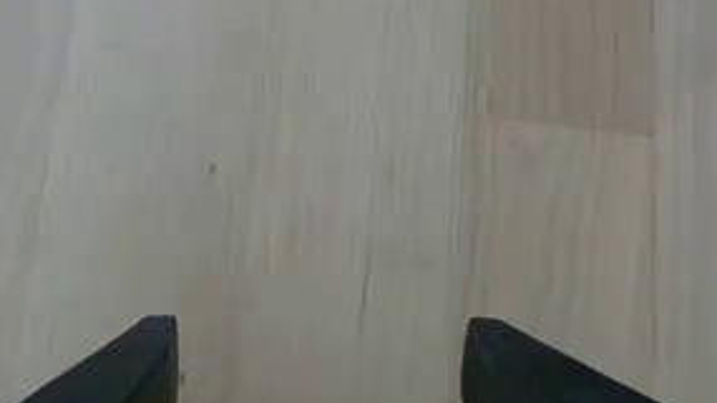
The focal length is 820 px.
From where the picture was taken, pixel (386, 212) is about 18.8 cm away.
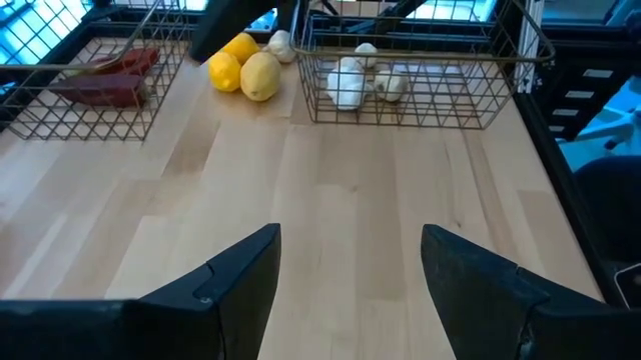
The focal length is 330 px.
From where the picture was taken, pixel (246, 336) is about 7.4 cm away.
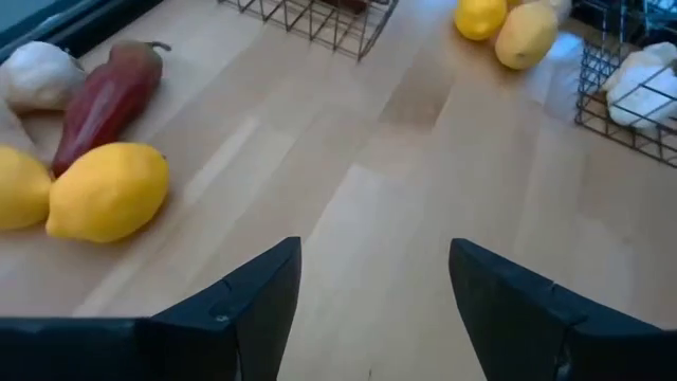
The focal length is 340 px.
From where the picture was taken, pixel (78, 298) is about 19.7 cm away.
